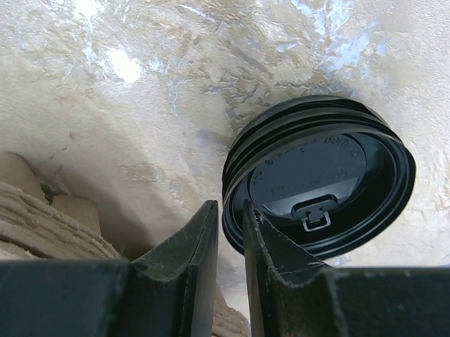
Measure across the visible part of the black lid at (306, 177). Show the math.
True size ~ 9.1 cm
Edge pixels: (222, 177), (414, 177)
Size in the image = 414 - 222 = 192 px
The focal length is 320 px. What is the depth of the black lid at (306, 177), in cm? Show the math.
Depth = focal length * true size / size in the image = 320 * 9.1 / 192 = 15.2 cm
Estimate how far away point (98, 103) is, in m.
0.152
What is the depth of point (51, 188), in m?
0.179
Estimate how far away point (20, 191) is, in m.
0.126
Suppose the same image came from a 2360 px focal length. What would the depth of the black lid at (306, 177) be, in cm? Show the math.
Depth = focal length * true size / size in the image = 2360 * 9.1 / 192 = 111.9 cm
